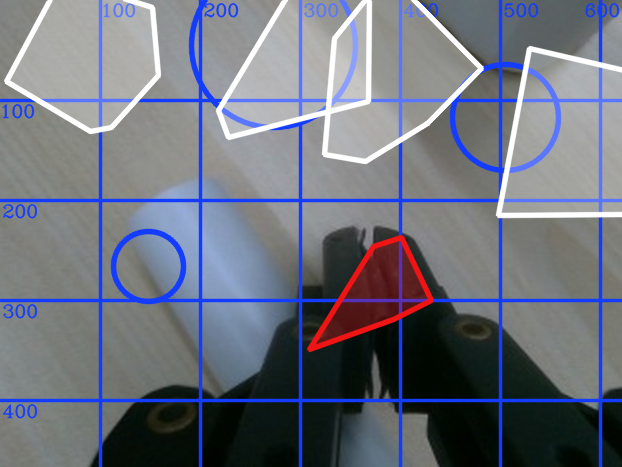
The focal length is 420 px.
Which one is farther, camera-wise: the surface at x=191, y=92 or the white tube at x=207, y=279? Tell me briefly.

Probably the surface at x=191, y=92.

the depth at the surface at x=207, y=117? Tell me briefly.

Estimated at 12.7 cm.

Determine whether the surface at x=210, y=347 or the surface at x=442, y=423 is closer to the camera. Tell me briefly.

The surface at x=442, y=423, by the look of it.

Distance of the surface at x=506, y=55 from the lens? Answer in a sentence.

The camera is 13.0 cm from the surface at x=506, y=55.

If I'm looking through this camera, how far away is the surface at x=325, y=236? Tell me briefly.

Estimated at 12.0 cm.

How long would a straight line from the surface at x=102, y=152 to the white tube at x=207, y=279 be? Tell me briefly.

5.0 cm

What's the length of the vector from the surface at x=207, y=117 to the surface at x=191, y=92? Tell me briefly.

0.9 cm

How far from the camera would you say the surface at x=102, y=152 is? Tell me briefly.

Looks like 12.2 cm.

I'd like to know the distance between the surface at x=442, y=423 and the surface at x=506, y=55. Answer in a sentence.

It's about 11.4 cm.

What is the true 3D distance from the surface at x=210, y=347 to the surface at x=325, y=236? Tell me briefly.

approx 4.2 cm

